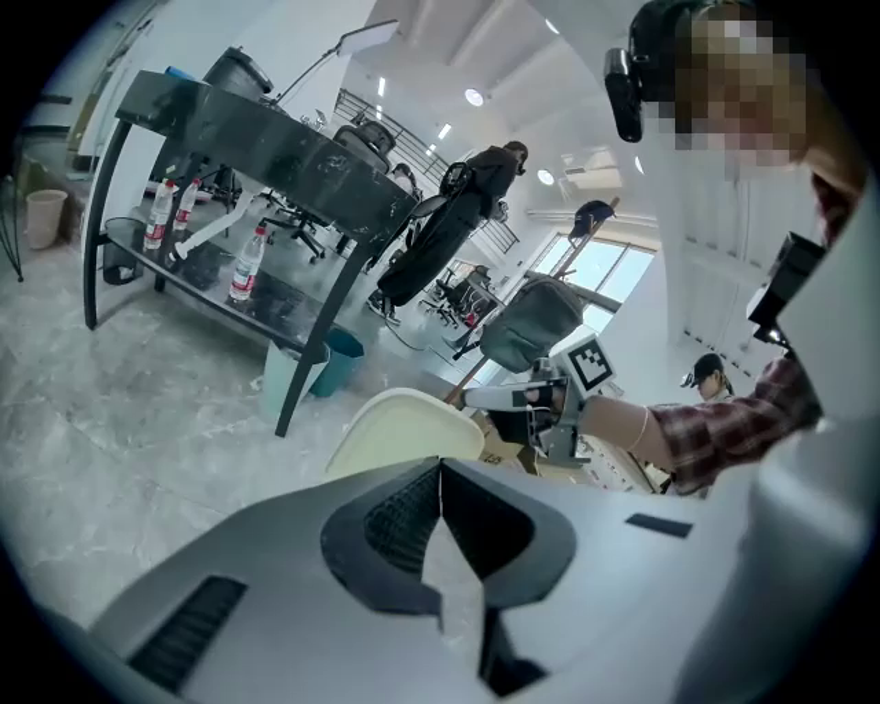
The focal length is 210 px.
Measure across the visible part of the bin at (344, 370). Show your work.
Physical size ≈ 30.3 cm
Edge pixels: (331, 393), (348, 333)
Apparent size = √((348 - 331)² + (393 - 333)²) = 62 px
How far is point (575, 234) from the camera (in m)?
0.848
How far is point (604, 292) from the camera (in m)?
3.927
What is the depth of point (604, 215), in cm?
73.4
